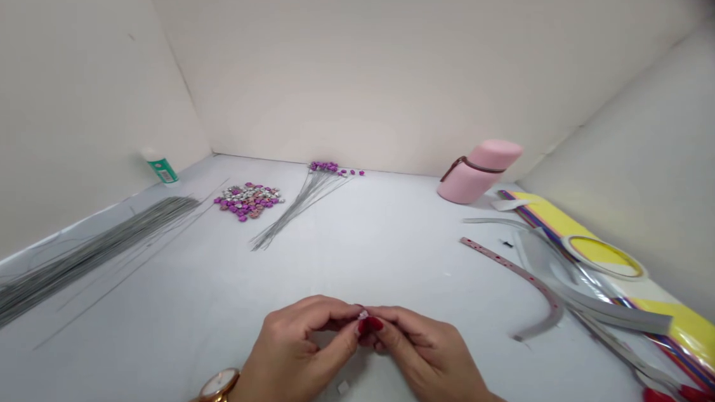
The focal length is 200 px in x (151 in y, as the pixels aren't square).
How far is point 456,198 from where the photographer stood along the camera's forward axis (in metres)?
0.470

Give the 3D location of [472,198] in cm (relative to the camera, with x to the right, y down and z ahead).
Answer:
(22.9, -0.9, 46.7)

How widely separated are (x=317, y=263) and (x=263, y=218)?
0.443 feet

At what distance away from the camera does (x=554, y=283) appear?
345mm

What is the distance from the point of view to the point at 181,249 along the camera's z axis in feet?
0.785

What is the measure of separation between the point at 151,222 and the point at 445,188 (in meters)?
0.561

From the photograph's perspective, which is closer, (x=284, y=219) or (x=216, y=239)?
(x=216, y=239)

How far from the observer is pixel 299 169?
46.4 cm

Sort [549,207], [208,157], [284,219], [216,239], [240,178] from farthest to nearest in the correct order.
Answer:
[549,207] → [208,157] → [240,178] → [284,219] → [216,239]

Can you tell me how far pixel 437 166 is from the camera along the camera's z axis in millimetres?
595

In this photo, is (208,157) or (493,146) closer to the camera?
(493,146)

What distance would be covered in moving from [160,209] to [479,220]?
0.588m

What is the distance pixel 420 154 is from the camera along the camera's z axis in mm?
612

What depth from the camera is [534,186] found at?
0.594 m

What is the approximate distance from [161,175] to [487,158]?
1.990ft

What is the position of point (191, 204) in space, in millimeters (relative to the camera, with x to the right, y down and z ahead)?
(-302, 10, 307)

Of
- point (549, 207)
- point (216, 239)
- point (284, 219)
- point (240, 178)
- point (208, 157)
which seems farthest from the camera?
point (549, 207)

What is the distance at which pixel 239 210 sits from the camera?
0.320m

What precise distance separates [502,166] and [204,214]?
20.95 inches

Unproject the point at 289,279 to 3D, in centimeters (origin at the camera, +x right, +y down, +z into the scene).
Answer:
(-9.2, 13.9, 26.0)

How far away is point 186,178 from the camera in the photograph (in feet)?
1.199

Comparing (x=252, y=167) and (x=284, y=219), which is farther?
(x=252, y=167)

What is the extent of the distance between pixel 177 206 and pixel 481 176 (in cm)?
56.2
